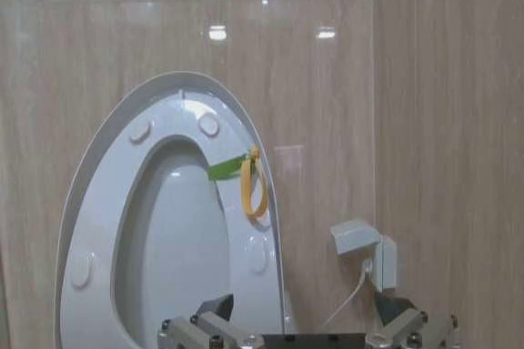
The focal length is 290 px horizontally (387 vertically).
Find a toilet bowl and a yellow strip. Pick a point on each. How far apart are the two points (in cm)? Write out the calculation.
Toilet bowl: pixel (158, 240), depth: about 56.5 cm
Yellow strip: pixel (253, 158), depth: about 51.9 cm
Difference across the image: about 22.1 cm
Depth difference = 56.5 - 51.9 = 4.6 cm
Distance = sqrt(difference across the image^2 + depth difference^2) = sqrt(22.1^2 + 4.6^2) = 22.6 cm
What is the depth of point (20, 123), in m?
0.773
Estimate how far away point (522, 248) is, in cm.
34.8
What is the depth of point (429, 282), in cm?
56.3
